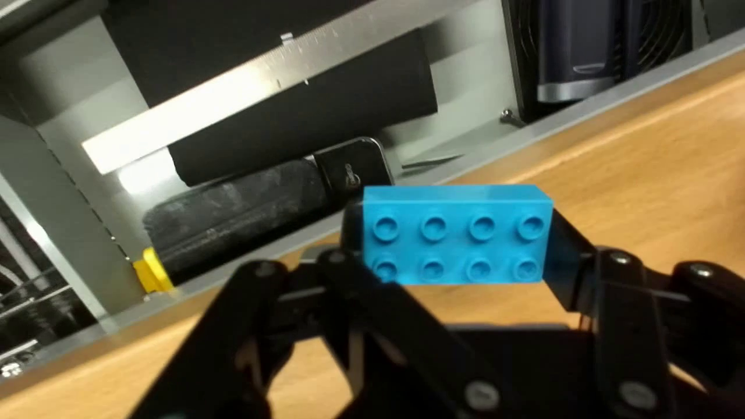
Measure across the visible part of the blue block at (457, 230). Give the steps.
Actual span ~ 3.5 cm
Endpoints: (457, 186), (458, 284)
Apparent span = sqrt((458 - 457)**2 + (284 - 186)**2) = 98 px
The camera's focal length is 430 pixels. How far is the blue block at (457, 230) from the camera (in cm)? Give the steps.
Distance = focal length * actual span / apparent span = 430 * 3.5 / 98 = 15.4 cm
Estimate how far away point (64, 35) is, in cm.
33.6
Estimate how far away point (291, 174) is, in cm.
35.7
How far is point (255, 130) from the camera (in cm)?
34.1
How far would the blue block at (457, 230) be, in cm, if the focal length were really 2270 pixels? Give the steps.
Distance = focal length * actual span / apparent span = 2270 * 3.5 / 98 = 81.1 cm
